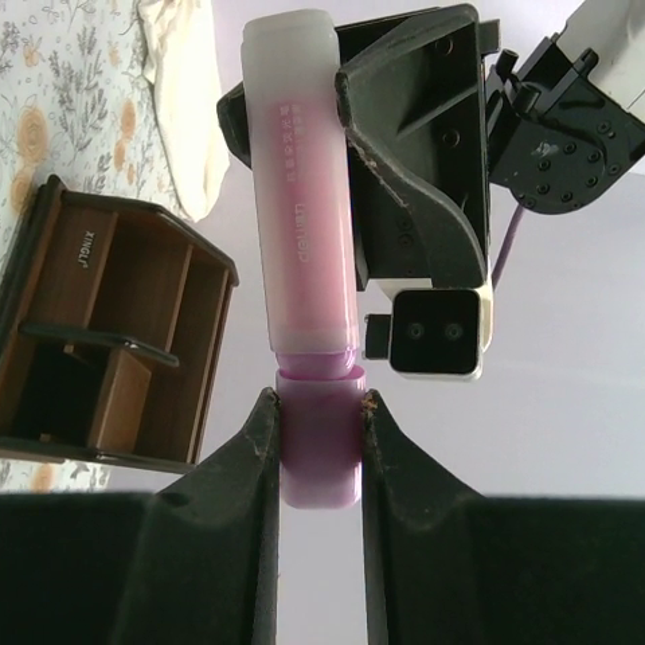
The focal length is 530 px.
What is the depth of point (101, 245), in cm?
37.8
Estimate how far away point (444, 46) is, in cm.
16.7
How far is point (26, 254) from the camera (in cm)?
35.8
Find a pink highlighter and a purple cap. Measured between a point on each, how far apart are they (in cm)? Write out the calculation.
Pink highlighter: at (292, 61), depth ≈ 11.9 cm
Purple cap: at (321, 410), depth ≈ 13.5 cm
Gap across the image ≈ 8.2 cm
Depth gap = 13.5 − 11.9 = 1.6 cm
Total distance = √(gap across the image² + depth gap²) = √(8.2² + 1.6²) = 8.4 cm
